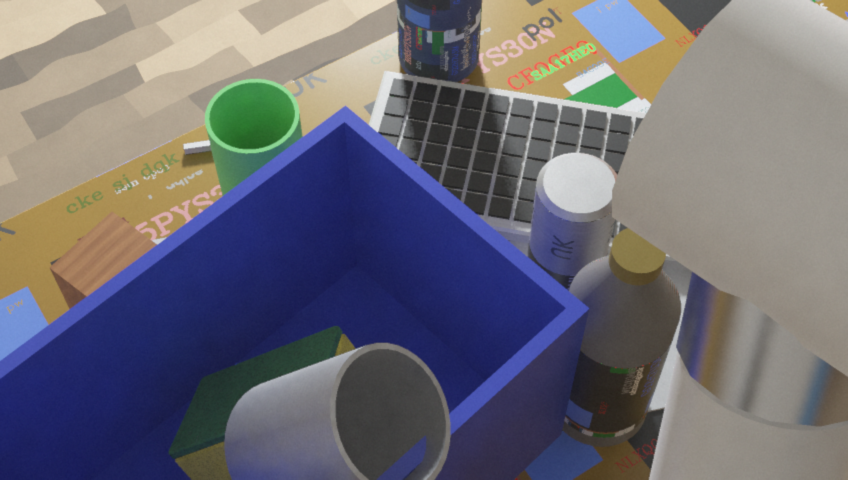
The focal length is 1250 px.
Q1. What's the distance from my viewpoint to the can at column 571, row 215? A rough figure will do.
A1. 0.77 m

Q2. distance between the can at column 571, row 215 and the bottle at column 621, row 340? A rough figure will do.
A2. 0.09 m

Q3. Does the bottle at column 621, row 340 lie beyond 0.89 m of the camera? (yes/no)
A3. No

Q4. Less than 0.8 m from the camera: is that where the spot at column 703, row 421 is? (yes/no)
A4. Yes

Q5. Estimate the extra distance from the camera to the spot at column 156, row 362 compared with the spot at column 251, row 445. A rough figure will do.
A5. 0.14 m

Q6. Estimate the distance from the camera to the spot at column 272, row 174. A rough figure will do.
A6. 0.74 m

